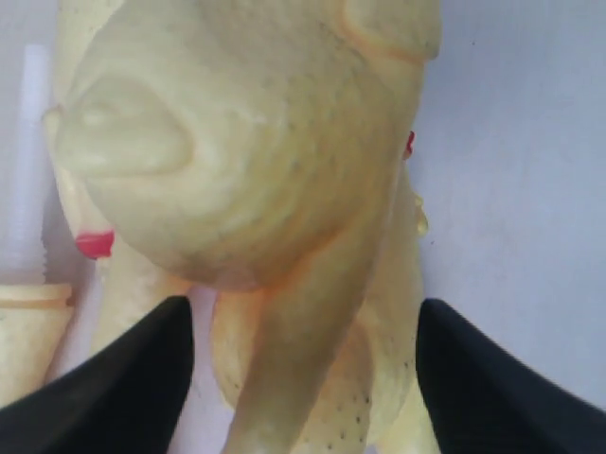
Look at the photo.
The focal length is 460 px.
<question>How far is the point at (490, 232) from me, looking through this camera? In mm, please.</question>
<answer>Looks like 241 mm.</answer>
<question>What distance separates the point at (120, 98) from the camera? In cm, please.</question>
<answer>Approximately 9.1 cm.</answer>
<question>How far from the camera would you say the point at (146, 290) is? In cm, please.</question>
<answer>16.3 cm from the camera.</answer>
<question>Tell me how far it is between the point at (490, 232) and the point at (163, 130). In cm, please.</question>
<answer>Just about 19.7 cm.</answer>
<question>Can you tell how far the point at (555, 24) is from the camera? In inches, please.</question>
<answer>Roughly 10.5 in.</answer>
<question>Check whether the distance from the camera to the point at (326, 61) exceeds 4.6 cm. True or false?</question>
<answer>True.</answer>
